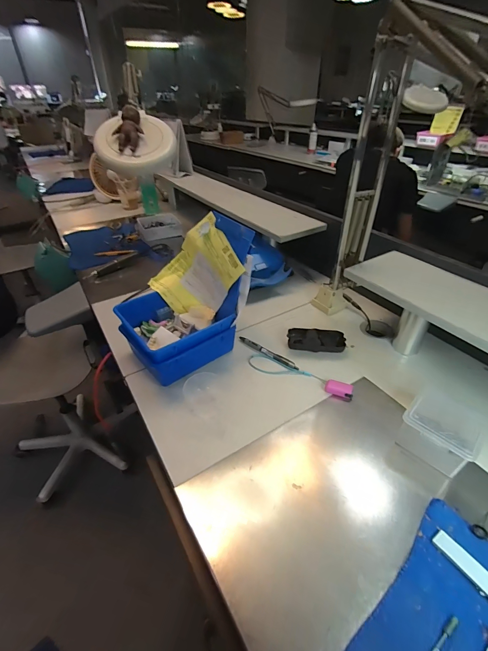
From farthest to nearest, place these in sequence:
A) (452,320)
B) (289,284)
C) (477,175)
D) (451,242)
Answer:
(477,175) → (451,242) → (289,284) → (452,320)

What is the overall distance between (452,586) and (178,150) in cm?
139.5

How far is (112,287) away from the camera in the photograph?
0.940 m

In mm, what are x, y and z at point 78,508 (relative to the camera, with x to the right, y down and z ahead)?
(-647, 717, 1226)

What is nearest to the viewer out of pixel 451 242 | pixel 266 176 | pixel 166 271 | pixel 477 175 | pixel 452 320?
pixel 166 271

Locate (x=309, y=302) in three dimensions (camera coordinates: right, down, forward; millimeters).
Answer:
(160, -56, 766)

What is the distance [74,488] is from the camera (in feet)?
4.073

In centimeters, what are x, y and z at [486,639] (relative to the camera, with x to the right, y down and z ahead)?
(22.8, 29.5, 29.4)

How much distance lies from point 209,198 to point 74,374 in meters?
0.884

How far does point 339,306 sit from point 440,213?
47.18 inches

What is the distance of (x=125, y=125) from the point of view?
867 millimetres

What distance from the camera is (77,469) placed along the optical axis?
126.7 cm

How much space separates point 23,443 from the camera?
138.2cm

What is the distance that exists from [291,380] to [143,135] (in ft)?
2.640

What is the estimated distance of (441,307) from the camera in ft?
2.408

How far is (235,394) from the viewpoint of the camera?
0.540 metres

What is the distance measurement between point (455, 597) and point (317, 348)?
1.245 ft

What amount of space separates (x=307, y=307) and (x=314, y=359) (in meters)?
0.187

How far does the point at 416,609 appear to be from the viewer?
1.027ft

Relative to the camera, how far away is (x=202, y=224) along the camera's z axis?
59.6 cm

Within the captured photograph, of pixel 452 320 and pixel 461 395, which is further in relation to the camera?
pixel 452 320

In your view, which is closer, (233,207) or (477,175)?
(233,207)

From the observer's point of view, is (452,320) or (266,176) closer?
(452,320)
